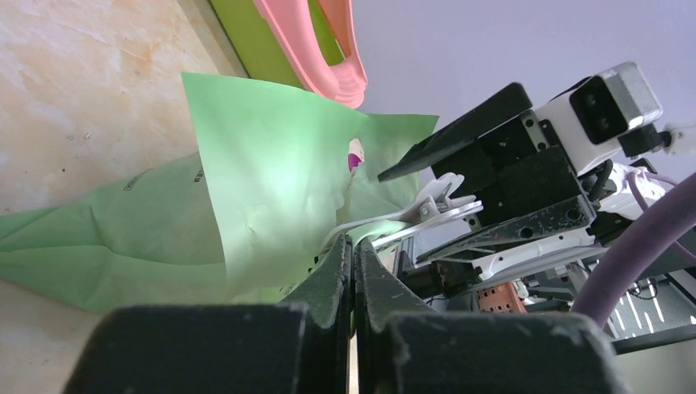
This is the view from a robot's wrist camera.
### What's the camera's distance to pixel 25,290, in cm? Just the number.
17.9

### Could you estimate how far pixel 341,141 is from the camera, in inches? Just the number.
7.6

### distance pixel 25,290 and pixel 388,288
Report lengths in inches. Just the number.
7.9

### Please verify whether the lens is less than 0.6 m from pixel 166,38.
yes

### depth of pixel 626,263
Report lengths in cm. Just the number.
8.1

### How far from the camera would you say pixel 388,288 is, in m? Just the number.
0.088

